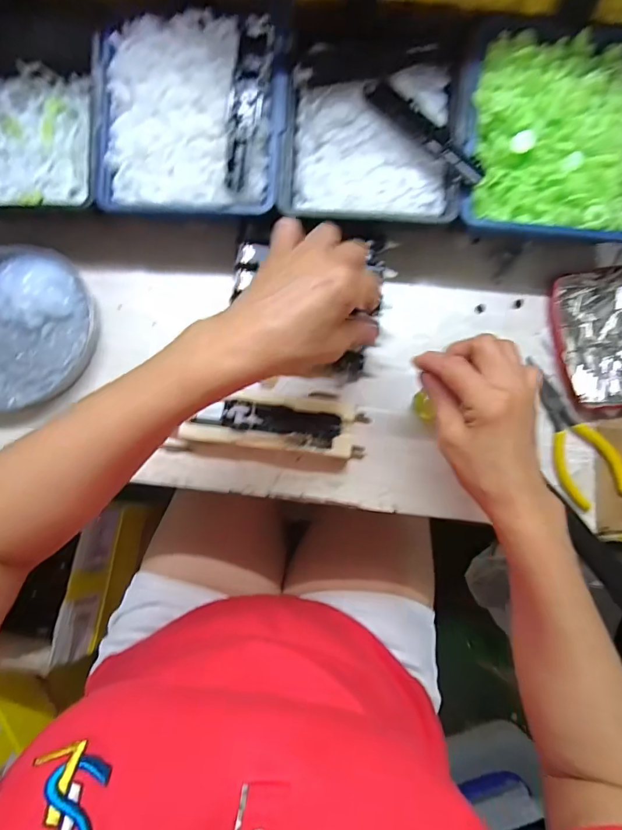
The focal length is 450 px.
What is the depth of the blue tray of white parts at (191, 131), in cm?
35.9
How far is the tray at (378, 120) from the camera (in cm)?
36.9
